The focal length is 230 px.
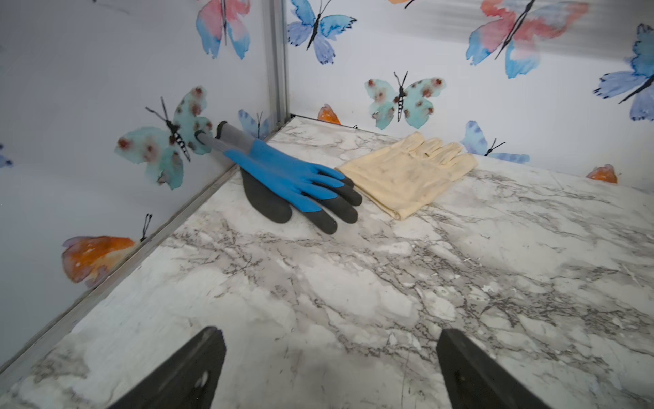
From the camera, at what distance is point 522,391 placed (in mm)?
63

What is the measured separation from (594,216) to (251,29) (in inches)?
24.80

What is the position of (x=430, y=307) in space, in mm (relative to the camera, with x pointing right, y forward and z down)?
(93, 214, 87)

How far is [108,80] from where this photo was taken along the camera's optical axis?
24.4 cm

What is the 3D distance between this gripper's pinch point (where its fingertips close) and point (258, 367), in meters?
0.11

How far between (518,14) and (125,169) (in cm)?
60.3

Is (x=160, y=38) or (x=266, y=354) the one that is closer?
(x=266, y=354)

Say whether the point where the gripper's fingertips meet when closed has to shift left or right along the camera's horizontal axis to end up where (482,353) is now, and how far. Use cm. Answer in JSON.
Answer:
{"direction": "right", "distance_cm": 5.3}

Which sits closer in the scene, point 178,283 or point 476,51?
point 178,283

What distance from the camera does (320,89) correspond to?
1.662 ft

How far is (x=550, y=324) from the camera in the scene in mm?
211

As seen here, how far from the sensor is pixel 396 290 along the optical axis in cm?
22.4

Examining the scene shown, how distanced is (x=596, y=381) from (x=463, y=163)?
30.4 cm

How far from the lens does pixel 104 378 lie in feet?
0.52

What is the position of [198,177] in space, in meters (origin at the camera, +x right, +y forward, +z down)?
(-0.217, 0.377, -0.048)

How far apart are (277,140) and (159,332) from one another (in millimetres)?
321

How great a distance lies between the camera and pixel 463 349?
79 mm

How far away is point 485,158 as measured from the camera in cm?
44.1

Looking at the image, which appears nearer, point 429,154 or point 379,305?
point 379,305

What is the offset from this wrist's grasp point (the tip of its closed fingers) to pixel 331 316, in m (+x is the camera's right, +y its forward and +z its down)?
(0.002, 0.106, 0.038)

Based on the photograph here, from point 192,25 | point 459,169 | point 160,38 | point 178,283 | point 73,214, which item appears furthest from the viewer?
point 459,169

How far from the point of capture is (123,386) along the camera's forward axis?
0.16 meters

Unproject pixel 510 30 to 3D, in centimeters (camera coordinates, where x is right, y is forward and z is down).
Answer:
(29.2, 37.2, -27.2)

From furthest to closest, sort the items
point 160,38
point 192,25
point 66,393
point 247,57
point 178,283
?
1. point 247,57
2. point 192,25
3. point 160,38
4. point 178,283
5. point 66,393

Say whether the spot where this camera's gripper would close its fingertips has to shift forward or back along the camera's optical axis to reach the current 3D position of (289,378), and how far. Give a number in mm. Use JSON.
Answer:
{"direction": "forward", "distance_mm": 72}

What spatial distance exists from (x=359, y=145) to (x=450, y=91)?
0.20m

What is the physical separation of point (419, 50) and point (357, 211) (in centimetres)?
32.7
